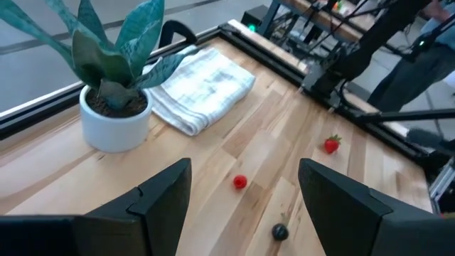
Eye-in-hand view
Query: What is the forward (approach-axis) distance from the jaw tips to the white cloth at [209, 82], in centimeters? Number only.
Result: 43.2
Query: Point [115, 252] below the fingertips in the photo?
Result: yes
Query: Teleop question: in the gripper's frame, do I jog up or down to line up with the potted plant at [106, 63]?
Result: up
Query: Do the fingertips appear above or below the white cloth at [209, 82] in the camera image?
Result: below
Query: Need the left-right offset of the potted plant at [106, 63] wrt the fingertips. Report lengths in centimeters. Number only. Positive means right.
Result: -13.2
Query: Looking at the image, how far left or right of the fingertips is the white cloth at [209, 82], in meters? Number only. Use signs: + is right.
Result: -0.057
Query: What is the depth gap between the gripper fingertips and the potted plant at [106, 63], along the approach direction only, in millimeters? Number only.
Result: 139
